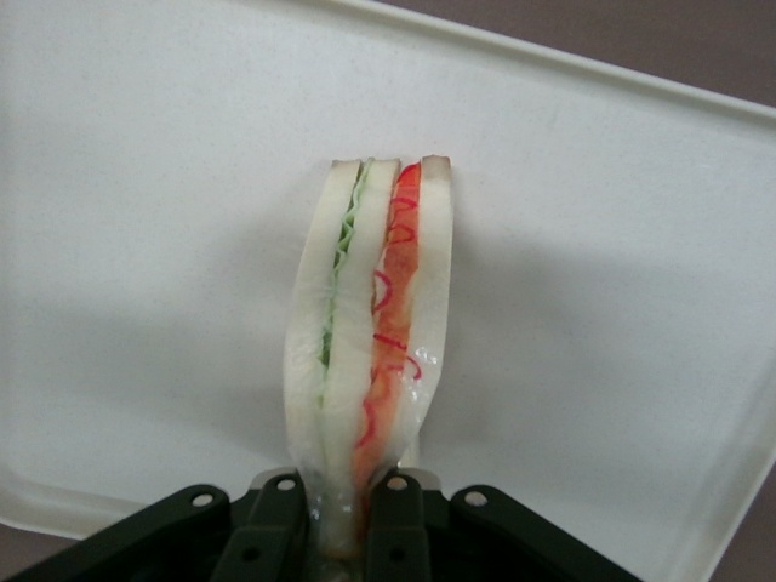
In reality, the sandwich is 4.5 cm wide.
